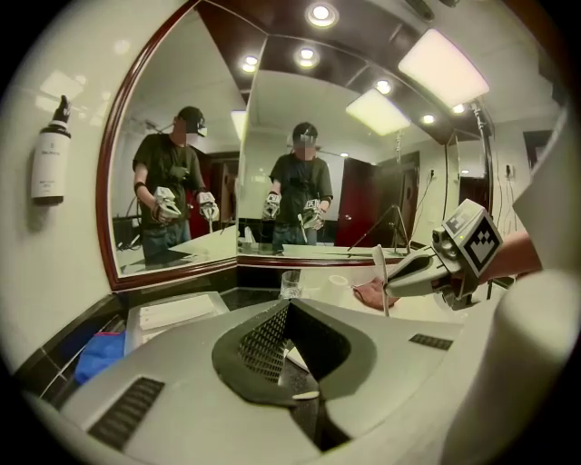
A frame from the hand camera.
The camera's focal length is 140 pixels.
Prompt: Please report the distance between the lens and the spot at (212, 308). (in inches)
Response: The camera is separated from the spot at (212, 308) by 12.0 inches.

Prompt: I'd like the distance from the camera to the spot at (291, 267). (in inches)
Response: In this image, the depth of the spot at (291, 267) is roughly 19.2 inches.

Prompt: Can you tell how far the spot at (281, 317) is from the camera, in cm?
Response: In camera coordinates, the spot at (281, 317) has a depth of 9.0 centimetres.

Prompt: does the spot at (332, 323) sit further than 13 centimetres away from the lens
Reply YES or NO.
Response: NO.

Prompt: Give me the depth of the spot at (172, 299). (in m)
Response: Measured from the camera, the spot at (172, 299) is 0.288 metres away.

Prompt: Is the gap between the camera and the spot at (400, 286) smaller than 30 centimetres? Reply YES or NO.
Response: YES.

